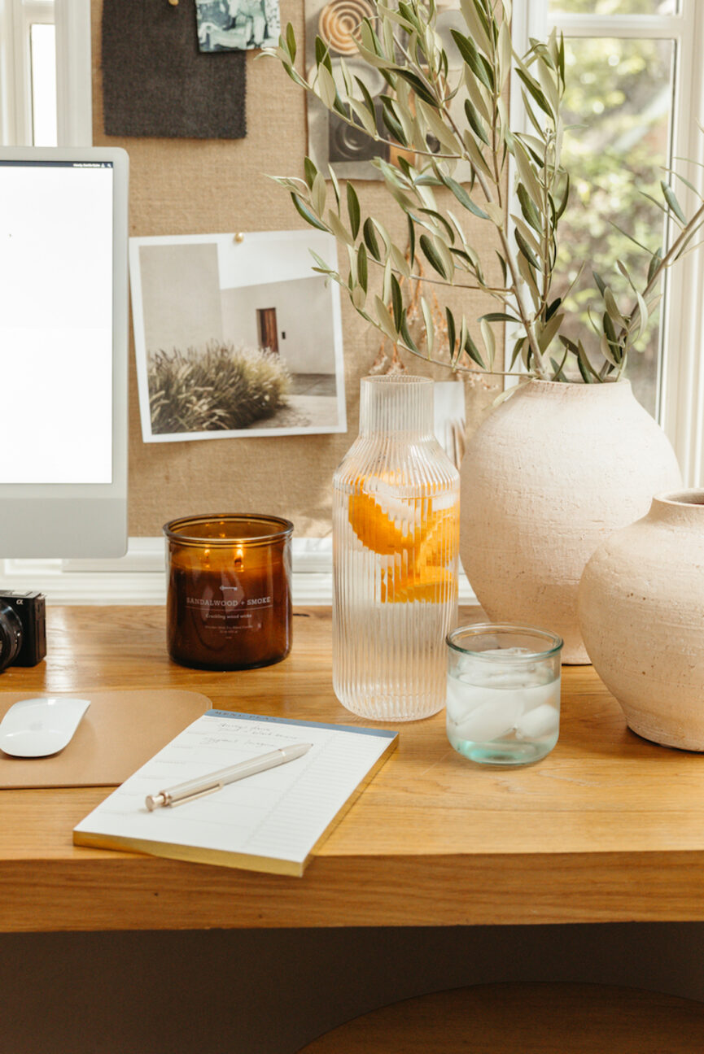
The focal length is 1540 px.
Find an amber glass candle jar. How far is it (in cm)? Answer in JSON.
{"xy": [229, 590], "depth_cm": 126.9}
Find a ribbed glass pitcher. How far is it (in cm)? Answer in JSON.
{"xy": [393, 555], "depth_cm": 118.0}
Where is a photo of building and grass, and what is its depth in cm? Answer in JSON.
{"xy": [233, 341], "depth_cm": 149.3}
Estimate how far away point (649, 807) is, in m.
1.047
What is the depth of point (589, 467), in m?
1.227
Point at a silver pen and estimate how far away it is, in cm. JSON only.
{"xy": [225, 777], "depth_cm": 105.3}
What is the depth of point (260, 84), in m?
1.450
